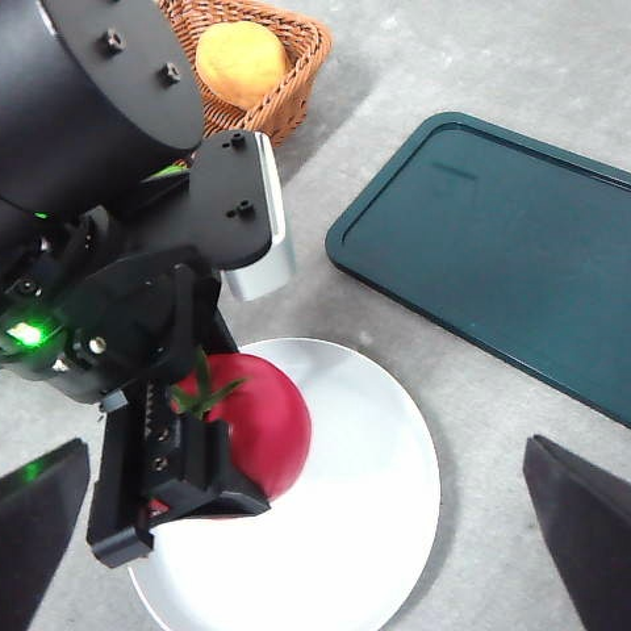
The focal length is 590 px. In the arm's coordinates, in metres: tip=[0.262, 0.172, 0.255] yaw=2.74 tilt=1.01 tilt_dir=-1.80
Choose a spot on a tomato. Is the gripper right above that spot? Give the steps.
Tomato: at (263, 421)
Spot straight below the gripper: (418, 622)
Offset right in the image ≈ -0.041 m
Offset up in the image ≈ 0.053 m
Image right, in the arm's axes = (cos(yaw), sin(yaw)) = (cos(2.74), sin(2.74)) = (-0.920, 0.391)
Image up, in the arm's axes = (-sin(yaw), cos(yaw)) = (-0.391, -0.920)
Move = offset right · image right + offset up · image up = -0.041 · (-0.920, 0.391) + 0.053 · (-0.391, -0.920) = (0.017, -0.065) m
Goal = tip + move = (0.262, 0.172) + (0.017, -0.065) = (0.279, 0.107) m
Length of the move = √(0.017² + (-0.065)²) = 0.067 m
Lined up (within 0.02 m)? 0.067 ≥ 0.02, so no
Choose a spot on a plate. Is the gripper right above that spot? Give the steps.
Plate: at (375, 527)
Spot straight below the gripper: (418, 622)
Offset right in the image ≈ -0.018 m
Offset up in the image ≈ 0.045 m
Image right, in the arm's axes = (cos(yaw), sin(yaw)) = (cos(2.74), sin(2.74)) = (-0.920, 0.391)
Image up, in the arm's axes = (-sin(yaw), cos(yaw)) = (-0.391, -0.920)
Move = offset right · image right + offset up · image up = -0.018 · (-0.920, 0.391) + 0.045 · (-0.391, -0.920) = (-0.001, -0.048) m
Goal = tip + move = (0.262, 0.172) + (-0.001, -0.048) = (0.261, 0.124) m
Length of the move = √((-0.001)² + (-0.048)²) = 0.048 m
Lined up (within 0.02 m)? 0.048 ≥ 0.02, so no
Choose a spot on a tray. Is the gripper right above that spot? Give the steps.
Tray: at (533, 263)
Spot straight below the gripper: (418, 622)
Offset right in the image ≈ 0.098 m
Offset up in the image ≈ 0.205 m
Image right, in the arm's axes = (cos(yaw), sin(yaw)) = (cos(2.74), sin(2.74)) = (-0.920, 0.391)
Image up, in the arm's axes = (-sin(yaw), cos(yaw)) = (-0.391, -0.920)
Move = offset right · image right + offset up · image up = 0.098 · (-0.920, 0.391) + 0.205 · (-0.391, -0.920) = (-0.170, -0.150) m
Goal = tip + move = (0.262, 0.172) + (-0.170, -0.150) = (0.092, 0.022) m
Length of the move = √((-0.170)² + (-0.150)²) = 0.227 m
Lined up (within 0.02 m)? 0.227 ≥ 0.02, so no
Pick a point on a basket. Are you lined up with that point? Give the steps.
Basket: at (296, 67)
Spot straight below the gripper: (418, 622)
Offset right in the image ≈ -0.045 m
Offset up in the image ≈ 0.363 m
Image right, in the arm's axes = (cos(yaw), sin(yaw)) = (cos(2.74), sin(2.74)) = (-0.920, 0.391)
Image up, in the arm's axes = (-sin(yaw), cos(yaw)) = (-0.391, -0.920)
Move = offset right · image right + offset up · image up = -0.045 · (-0.920, 0.391) + 0.363 · (-0.391, -0.920) = (-0.101, -0.352) m
Goal = tip + move = (0.262, 0.172) + (-0.101, -0.352) = (0.161, -0.180) m
Length of the move = √((-0.101)² + (-0.352)²) = 0.366 m
Lined up (within 0.02 m)? 0.366 ≥ 0.02, so no
